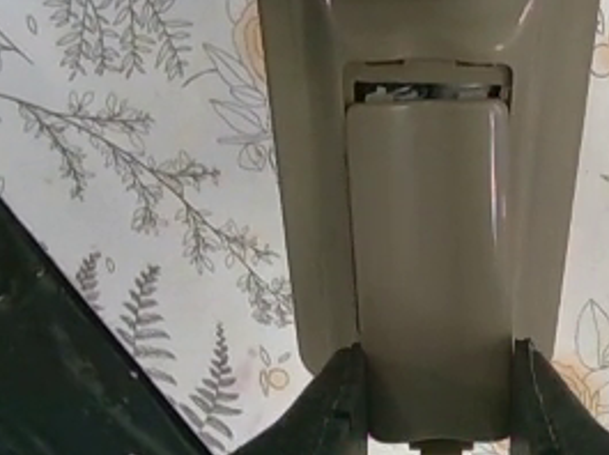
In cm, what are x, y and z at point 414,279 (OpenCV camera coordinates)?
(1.7, 0.8, 13.7)

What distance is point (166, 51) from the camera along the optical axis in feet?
0.947

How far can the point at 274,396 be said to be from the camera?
1.049 feet

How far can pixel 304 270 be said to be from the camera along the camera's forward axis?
149mm

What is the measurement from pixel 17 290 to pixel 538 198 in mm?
232

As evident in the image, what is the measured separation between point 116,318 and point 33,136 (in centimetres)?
6.5

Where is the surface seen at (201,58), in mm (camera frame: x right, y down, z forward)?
(-31, -52, 288)

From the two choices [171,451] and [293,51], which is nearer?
[293,51]

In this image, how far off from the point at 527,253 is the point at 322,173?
0.035 metres

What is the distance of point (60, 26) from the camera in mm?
292

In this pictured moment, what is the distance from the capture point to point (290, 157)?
5.58 inches

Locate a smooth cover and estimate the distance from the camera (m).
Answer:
[435,233], 0.135 m

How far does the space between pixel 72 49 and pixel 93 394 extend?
0.396ft

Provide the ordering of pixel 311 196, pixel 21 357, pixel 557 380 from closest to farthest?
pixel 557 380 < pixel 311 196 < pixel 21 357

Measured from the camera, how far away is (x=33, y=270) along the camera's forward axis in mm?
322

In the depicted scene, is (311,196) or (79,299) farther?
(79,299)

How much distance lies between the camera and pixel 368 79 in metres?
0.129

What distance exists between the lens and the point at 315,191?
142 millimetres
